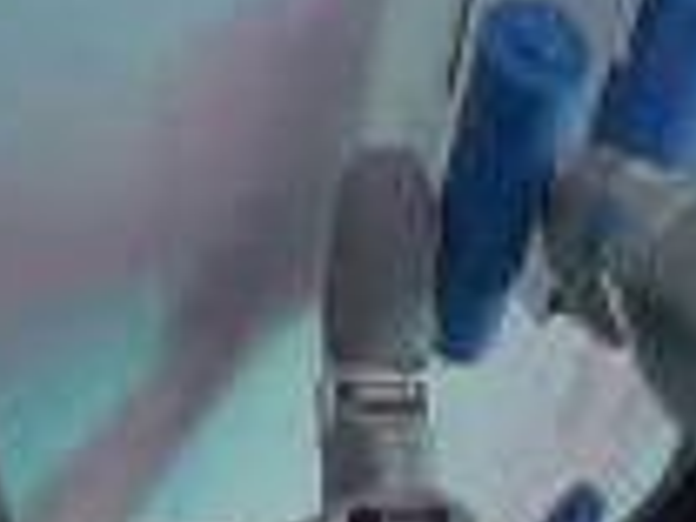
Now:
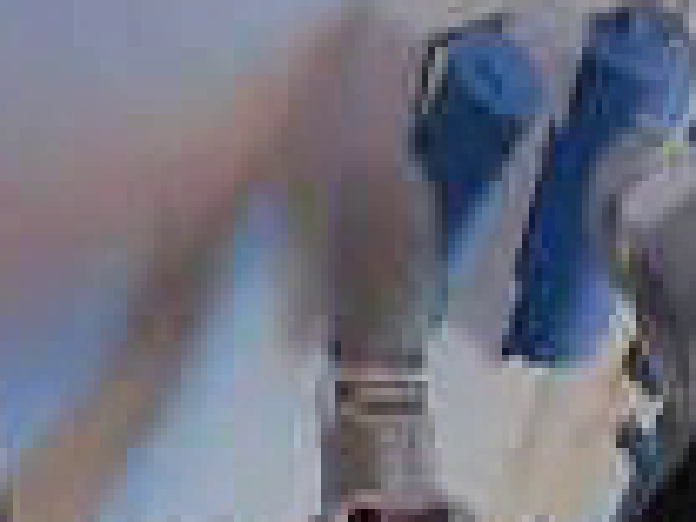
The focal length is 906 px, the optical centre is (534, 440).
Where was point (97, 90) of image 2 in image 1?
out of view
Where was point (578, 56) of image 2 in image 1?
out of view
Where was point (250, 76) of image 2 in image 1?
out of view
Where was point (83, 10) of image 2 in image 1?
out of view
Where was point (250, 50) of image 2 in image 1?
out of view
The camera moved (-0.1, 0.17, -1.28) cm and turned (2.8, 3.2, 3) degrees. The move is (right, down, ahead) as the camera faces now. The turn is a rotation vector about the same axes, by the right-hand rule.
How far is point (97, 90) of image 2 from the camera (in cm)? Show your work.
In image 1: out of view, so can't triangulate
Depth by eye: about 9.4 cm
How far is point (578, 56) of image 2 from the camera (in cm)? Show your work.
In image 1: out of view, so can't triangulate
Depth by eye: about 14.9 cm
